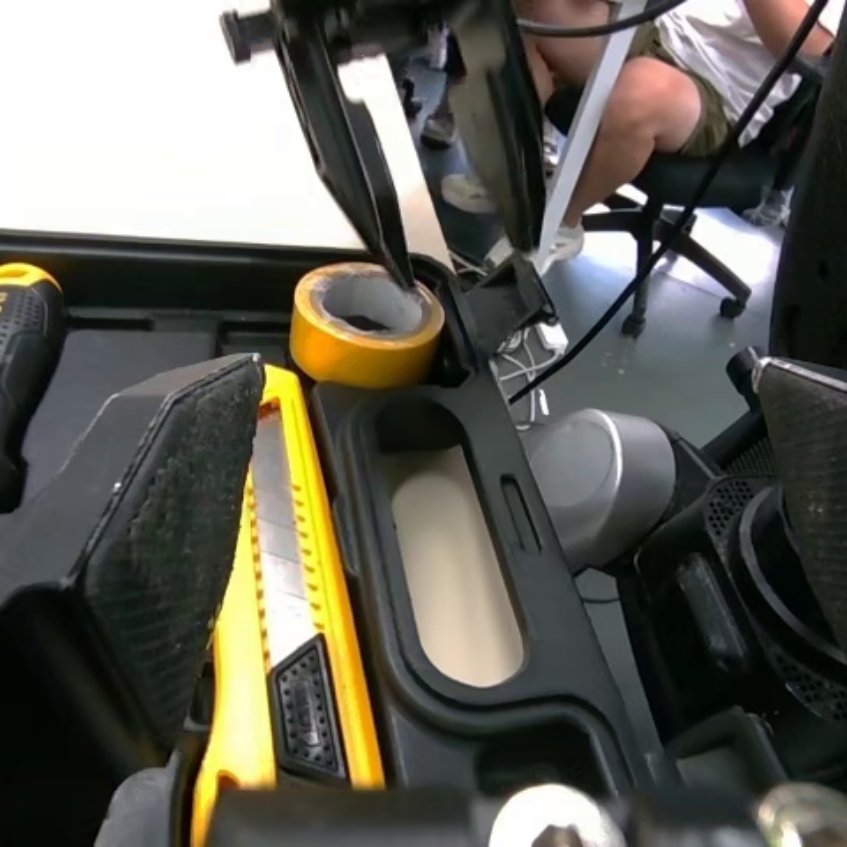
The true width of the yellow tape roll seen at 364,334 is 45 millimeters.
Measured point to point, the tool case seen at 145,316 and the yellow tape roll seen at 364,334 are 76 millimeters apart.
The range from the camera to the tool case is 228 millimeters.
